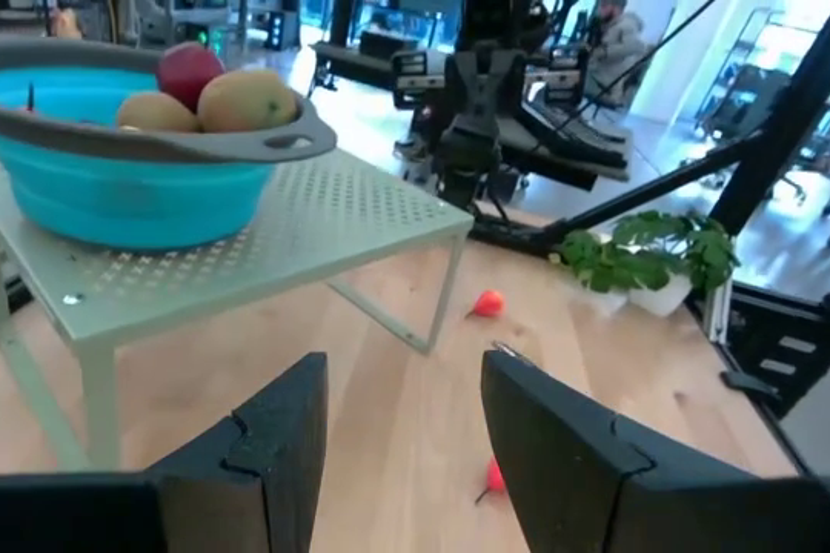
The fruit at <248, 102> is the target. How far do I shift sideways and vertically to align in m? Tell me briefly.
Adjust 0.074 m left and 0.055 m up.
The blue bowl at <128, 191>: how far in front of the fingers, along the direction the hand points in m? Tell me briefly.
Approx. 0.136 m.
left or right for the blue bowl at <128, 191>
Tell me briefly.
Left, judging by the image.
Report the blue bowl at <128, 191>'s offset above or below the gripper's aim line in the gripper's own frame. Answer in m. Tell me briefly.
That's 0.016 m up, gripper frame.
